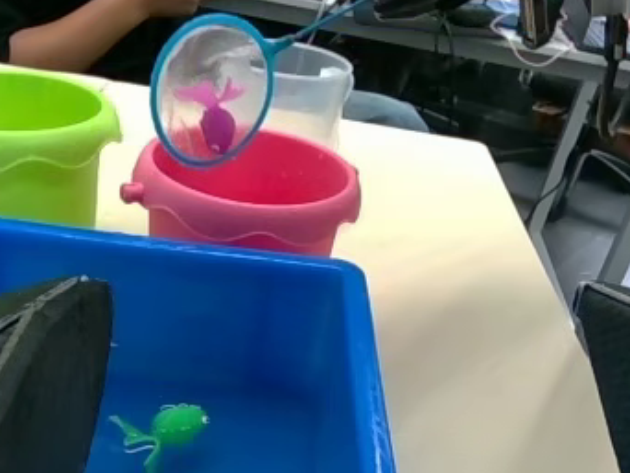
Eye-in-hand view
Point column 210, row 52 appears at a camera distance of 34.8 cm.
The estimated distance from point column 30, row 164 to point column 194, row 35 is 10.0 cm.
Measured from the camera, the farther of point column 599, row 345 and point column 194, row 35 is point column 194, row 35.
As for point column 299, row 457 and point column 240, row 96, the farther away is point column 240, row 96.
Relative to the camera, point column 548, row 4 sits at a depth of 34.7 cm.
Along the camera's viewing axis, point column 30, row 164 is 35.1 cm out.
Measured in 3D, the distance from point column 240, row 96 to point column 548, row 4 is 15.4 cm.
